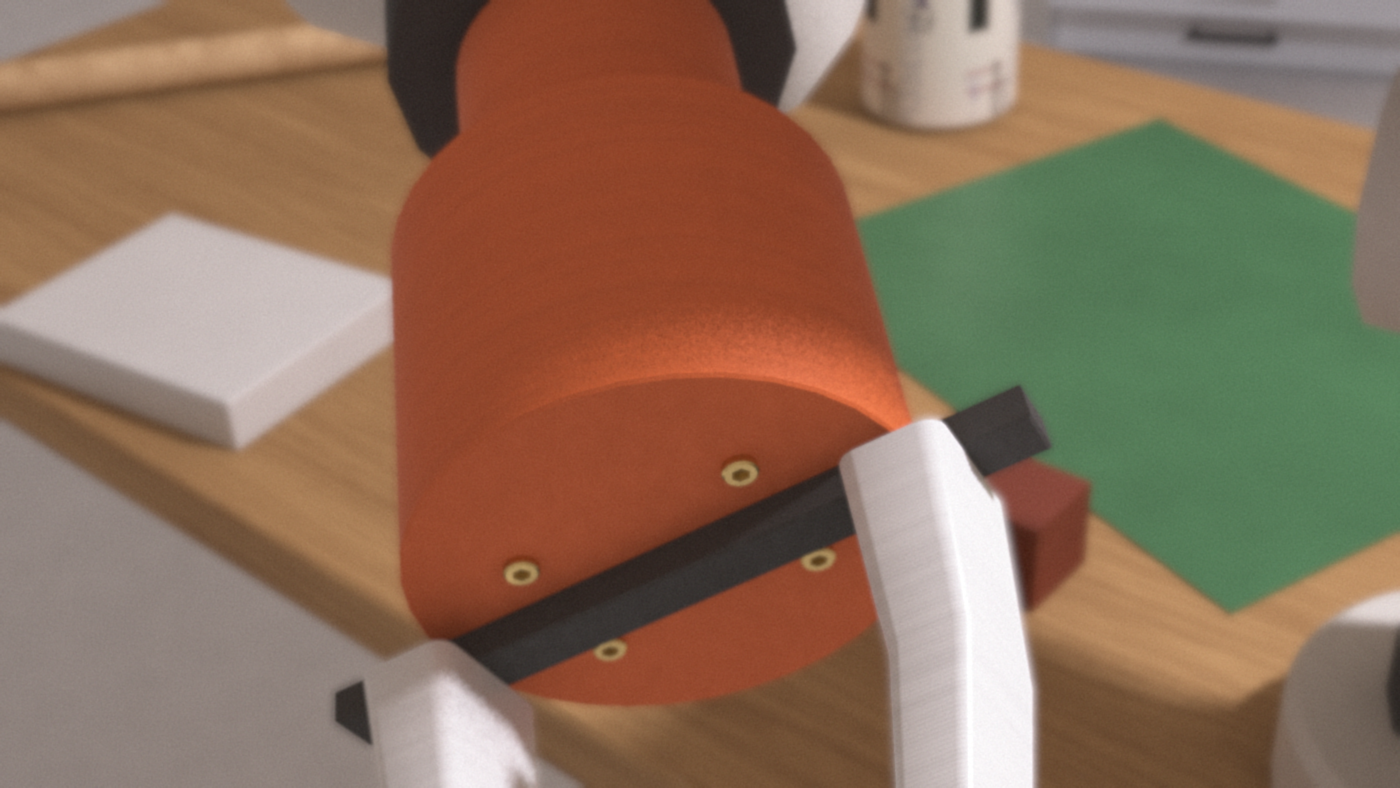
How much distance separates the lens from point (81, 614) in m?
1.725

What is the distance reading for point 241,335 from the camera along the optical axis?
71.5cm

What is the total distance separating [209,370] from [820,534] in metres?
0.497

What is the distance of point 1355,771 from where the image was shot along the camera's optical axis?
0.471 meters

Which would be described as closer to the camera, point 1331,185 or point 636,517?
point 636,517

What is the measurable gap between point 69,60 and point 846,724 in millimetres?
626

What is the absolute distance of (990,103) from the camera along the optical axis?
0.881m

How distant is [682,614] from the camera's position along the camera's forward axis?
0.261 metres

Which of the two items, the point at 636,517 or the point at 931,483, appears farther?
the point at 636,517

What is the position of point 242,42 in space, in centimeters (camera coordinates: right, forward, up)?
(-24.5, 97.3, 18.8)

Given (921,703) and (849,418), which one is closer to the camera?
(921,703)

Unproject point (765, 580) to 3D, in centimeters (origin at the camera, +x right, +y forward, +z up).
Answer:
(0.9, 25.7, -2.6)

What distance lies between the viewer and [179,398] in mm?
690

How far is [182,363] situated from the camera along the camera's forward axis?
699 millimetres

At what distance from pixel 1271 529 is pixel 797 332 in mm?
421

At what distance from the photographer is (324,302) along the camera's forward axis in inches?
28.88

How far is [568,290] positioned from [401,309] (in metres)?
0.038
